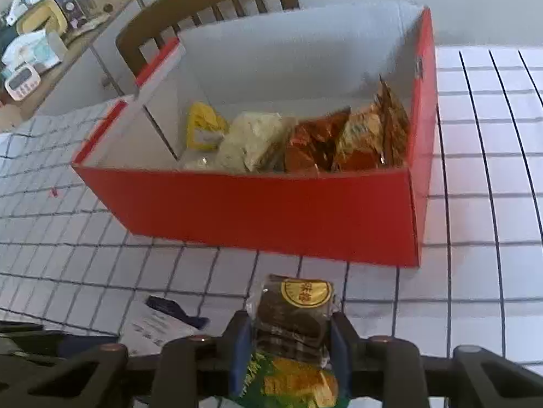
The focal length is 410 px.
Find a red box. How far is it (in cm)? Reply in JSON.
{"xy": [306, 62], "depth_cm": 39.9}
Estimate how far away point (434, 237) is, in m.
0.296
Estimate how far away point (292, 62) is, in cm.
40.6
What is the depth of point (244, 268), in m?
0.329
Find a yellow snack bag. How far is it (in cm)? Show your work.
Pixel: (206, 128)
Opposite edges: (203, 151), (211, 106)
Apparent size = sqrt((211 - 203)^2 + (151 - 106)^2) = 46 px
Physical size: about 4.8 cm
Depth = focal length * physical size / apparent size = 410 * 4.8 / 46 = 42.8 cm
